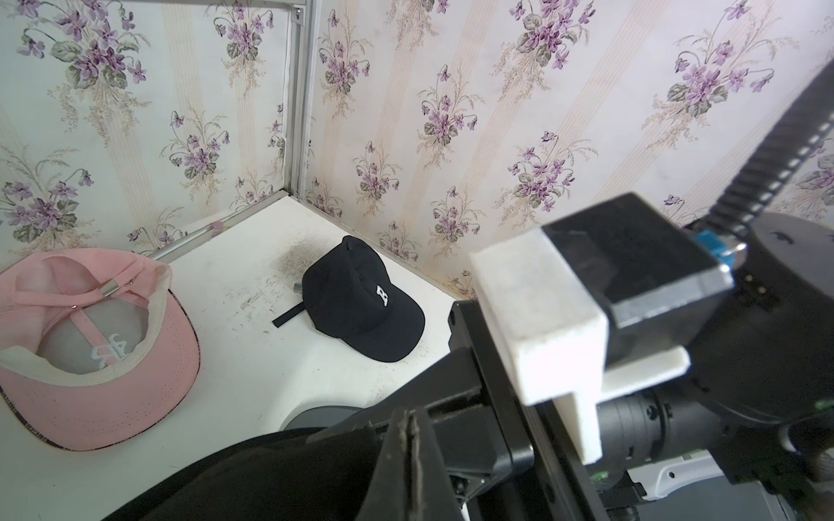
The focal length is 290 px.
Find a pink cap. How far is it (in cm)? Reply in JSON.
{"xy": [100, 350], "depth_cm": 39.0}
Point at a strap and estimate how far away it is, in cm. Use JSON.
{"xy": [296, 310], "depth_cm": 53.4}
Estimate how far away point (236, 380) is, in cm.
42.9
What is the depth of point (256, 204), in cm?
69.8
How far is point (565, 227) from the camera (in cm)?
7.2
